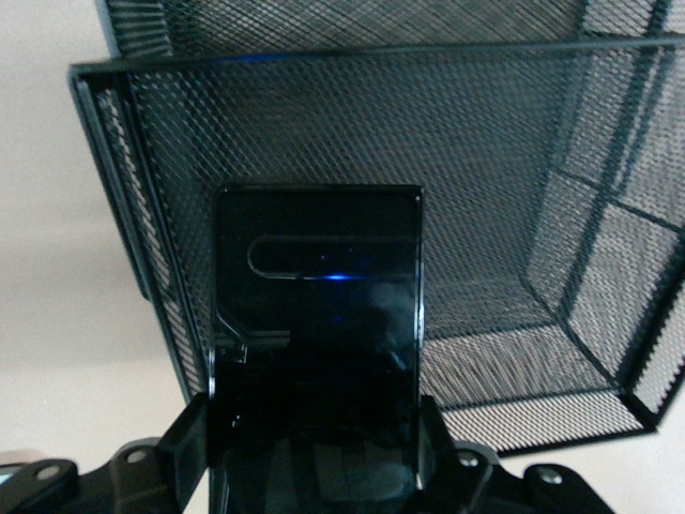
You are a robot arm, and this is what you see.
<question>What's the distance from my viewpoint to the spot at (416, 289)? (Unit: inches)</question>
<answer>Looking through the camera, the spot at (416, 289) is about 5.6 in away.</answer>
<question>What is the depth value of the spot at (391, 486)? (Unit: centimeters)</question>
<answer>The spot at (391, 486) appears at a camera distance of 13.9 cm.</answer>
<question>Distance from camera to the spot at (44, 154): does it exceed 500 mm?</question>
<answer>no</answer>
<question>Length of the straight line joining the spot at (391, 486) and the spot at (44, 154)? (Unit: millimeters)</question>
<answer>Measured point to point, the spot at (391, 486) and the spot at (44, 154) are 276 mm apart.</answer>
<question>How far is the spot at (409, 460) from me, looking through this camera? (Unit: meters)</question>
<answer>The camera sees the spot at (409, 460) at a depth of 0.139 m.</answer>
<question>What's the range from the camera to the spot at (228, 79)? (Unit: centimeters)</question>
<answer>Along the camera's viewing axis, the spot at (228, 79) is 24.9 cm out.</answer>
